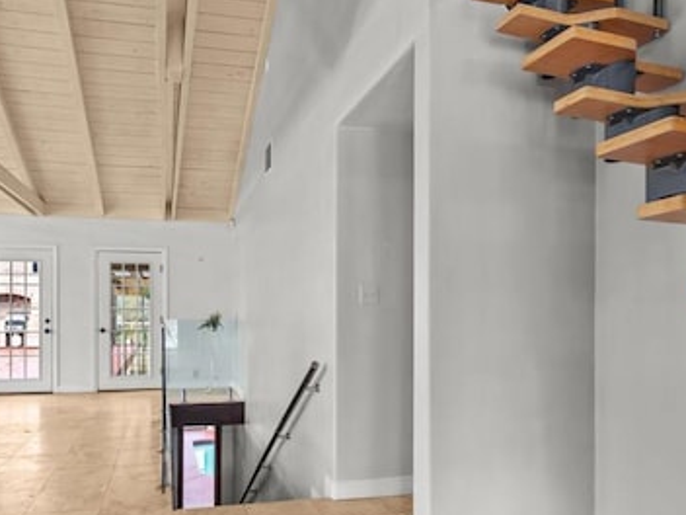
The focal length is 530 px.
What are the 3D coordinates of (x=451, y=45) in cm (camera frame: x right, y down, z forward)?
(39, -79, 215)

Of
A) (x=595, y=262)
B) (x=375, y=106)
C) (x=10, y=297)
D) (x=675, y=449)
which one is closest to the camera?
(x=675, y=449)

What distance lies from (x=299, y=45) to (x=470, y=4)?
6.93 ft

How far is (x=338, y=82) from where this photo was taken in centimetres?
320

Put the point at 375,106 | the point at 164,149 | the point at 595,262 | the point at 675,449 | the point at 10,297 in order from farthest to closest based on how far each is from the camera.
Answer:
the point at 10,297
the point at 164,149
the point at 375,106
the point at 595,262
the point at 675,449

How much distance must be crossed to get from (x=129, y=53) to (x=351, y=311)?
9.88 ft

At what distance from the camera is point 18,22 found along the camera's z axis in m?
3.90

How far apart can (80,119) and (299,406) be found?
3.46 meters

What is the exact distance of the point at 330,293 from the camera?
3132 millimetres

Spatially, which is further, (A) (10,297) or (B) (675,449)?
(A) (10,297)

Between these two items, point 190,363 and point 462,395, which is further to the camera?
point 190,363

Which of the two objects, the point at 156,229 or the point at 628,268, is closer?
the point at 628,268

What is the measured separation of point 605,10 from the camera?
5.94 ft

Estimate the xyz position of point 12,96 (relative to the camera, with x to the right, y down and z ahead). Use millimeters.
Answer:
(-3106, -1506, 4711)

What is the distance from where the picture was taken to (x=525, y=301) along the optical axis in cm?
218

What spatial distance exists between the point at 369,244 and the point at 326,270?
31 centimetres

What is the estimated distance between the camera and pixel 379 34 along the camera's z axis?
8.65 ft

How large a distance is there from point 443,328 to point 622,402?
737 mm

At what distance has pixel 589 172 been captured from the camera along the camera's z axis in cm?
229

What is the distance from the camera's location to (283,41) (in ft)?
14.5

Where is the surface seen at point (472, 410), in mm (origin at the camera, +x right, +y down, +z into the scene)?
(481, 590, 2058)

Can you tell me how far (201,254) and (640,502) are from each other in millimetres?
6797

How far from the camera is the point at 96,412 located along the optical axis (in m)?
5.77
